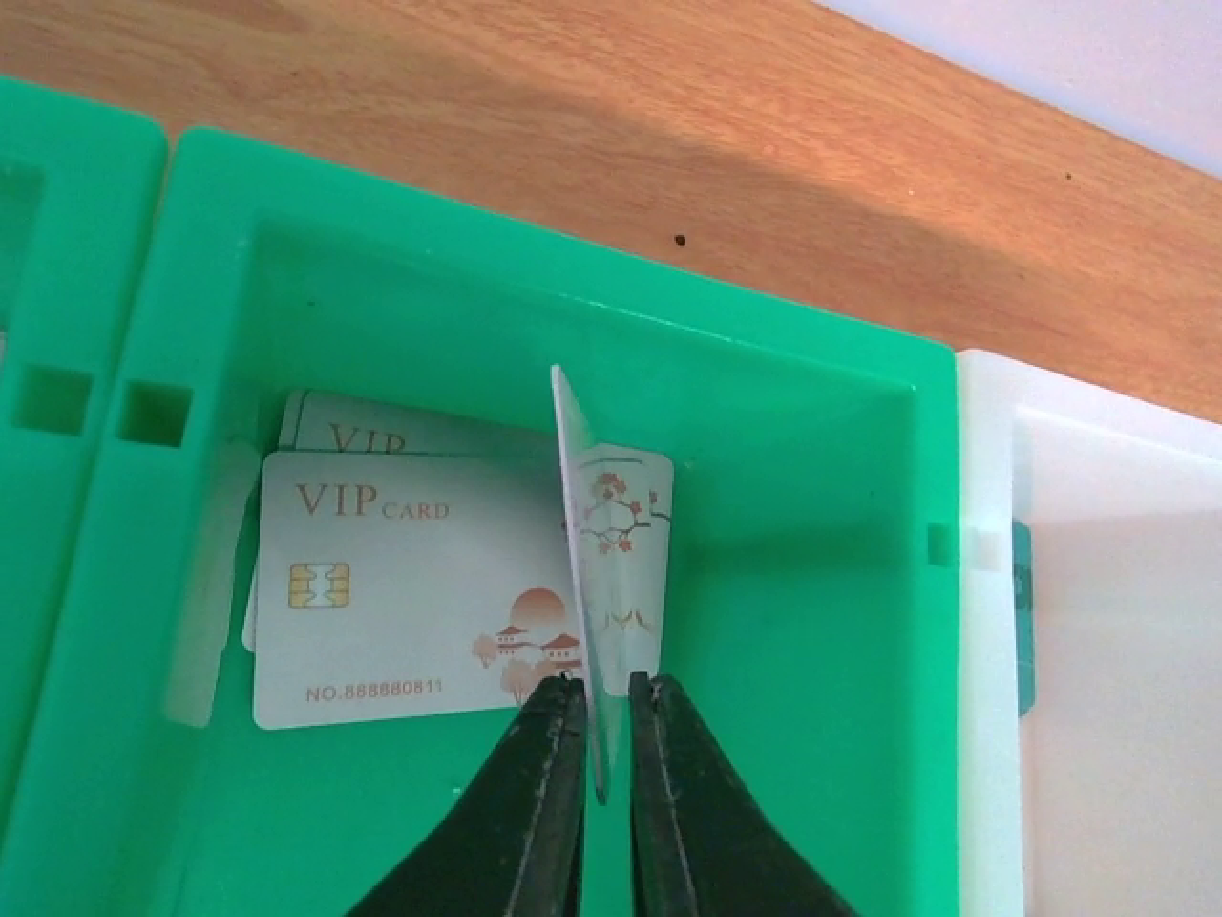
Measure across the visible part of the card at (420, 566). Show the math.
Real size ~ 5.4 cm
Edge pixels: (420, 457), (420, 713)
Size in the image = 713 - 457 = 256 px
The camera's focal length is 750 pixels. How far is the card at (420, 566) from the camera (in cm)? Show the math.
Distance from the camera = focal length * real size / size in the image = 750 * 5.4 / 256 = 15.8 cm
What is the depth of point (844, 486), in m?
0.13
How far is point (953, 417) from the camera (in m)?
0.12
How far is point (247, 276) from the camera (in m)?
0.09
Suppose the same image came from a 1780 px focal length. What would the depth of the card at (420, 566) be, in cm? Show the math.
Distance from the camera = focal length * real size / size in the image = 1780 * 5.4 / 256 = 37.5 cm
